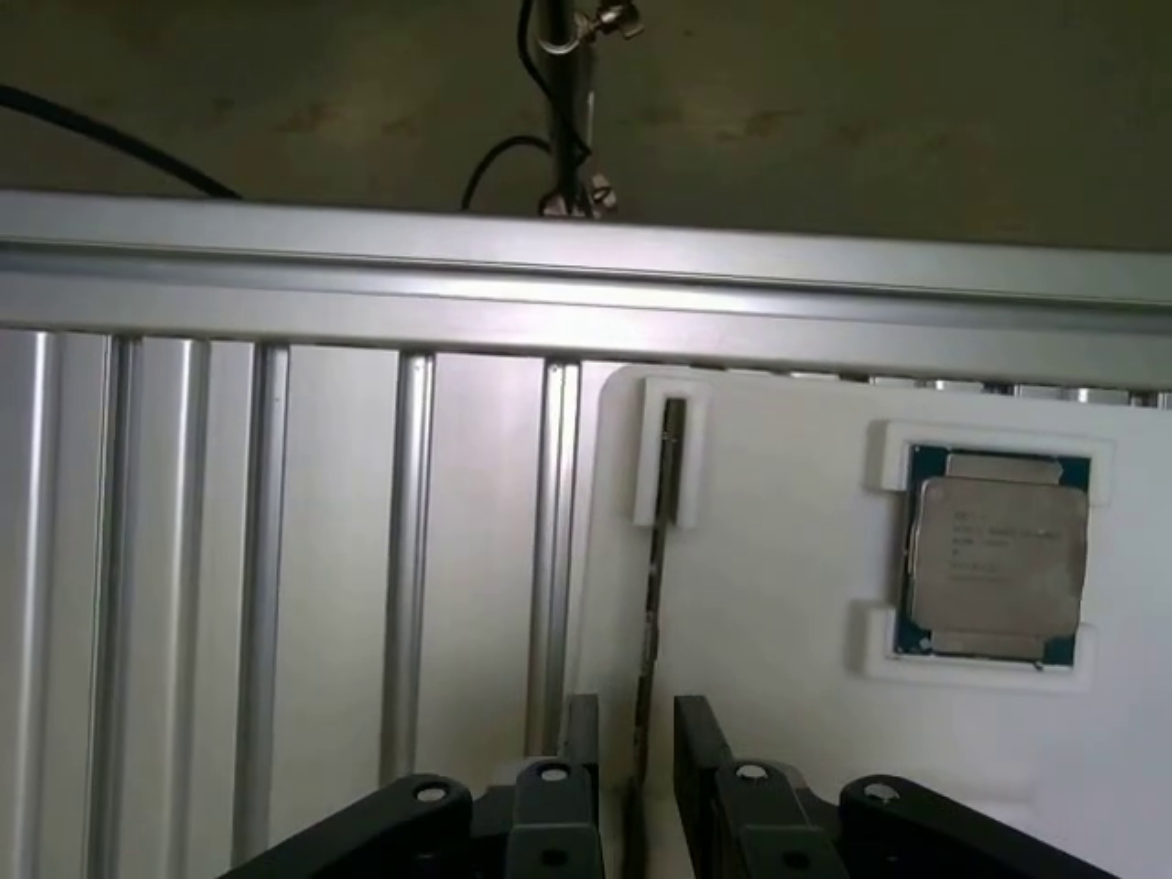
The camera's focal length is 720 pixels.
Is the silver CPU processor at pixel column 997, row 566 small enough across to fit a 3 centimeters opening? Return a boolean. False
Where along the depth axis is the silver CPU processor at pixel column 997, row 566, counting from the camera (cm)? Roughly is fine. ~17 centimeters
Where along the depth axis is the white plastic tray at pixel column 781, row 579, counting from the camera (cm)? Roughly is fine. ~19 centimeters
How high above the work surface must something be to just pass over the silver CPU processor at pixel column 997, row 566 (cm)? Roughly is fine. ~2 centimeters
